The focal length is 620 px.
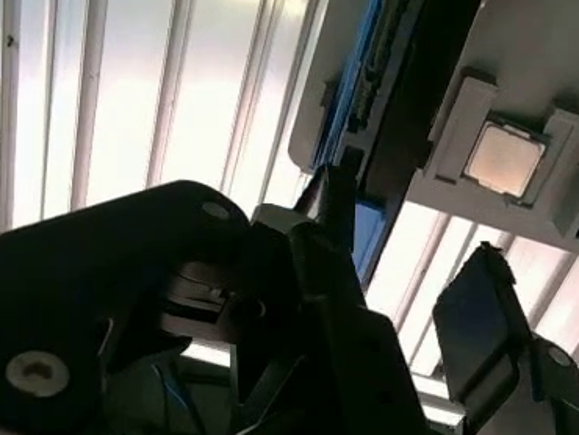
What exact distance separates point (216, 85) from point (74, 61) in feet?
0.237

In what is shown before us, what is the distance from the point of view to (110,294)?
3.37 inches

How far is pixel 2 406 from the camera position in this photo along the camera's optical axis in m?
0.063

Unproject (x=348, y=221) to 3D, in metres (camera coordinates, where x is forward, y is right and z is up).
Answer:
(0.131, 0.013, -0.001)

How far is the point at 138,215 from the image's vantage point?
101 millimetres

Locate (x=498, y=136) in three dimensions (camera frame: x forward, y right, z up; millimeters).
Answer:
(305, 104, 40)

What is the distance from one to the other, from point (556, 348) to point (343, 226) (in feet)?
0.161

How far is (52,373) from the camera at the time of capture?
0.227 ft

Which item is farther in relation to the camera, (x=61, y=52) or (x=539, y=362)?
(x=61, y=52)

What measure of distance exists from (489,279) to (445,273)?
0.235 m

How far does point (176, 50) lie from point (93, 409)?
280mm

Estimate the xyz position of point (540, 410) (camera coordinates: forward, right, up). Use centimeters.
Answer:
(9.5, 4.1, -3.2)

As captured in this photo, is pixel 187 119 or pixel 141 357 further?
pixel 187 119

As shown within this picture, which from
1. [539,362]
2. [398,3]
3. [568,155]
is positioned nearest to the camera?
[539,362]

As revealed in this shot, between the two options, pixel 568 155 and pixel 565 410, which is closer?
pixel 565 410

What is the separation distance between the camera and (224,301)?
10.5 cm

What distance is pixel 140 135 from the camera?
0.349m

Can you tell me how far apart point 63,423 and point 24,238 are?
0.105ft

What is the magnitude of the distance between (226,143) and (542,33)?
169mm

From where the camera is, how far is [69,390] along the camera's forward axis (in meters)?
0.068

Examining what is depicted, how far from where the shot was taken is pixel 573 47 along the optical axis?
0.288 metres

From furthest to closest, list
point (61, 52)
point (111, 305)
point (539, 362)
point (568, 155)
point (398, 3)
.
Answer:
point (61, 52) > point (568, 155) > point (398, 3) > point (539, 362) > point (111, 305)

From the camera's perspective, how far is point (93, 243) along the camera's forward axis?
91 mm
